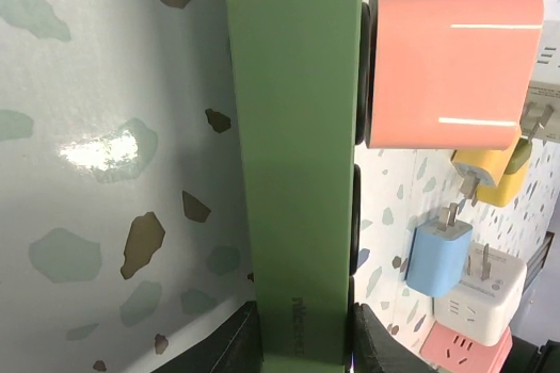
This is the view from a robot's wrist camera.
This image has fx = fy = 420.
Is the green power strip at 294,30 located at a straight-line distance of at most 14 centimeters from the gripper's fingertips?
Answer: yes
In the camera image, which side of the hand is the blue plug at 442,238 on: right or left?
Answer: right
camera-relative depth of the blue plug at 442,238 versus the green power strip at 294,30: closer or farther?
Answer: farther
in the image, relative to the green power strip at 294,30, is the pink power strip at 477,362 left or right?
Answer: right
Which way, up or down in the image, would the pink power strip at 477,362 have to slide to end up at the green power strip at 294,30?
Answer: up
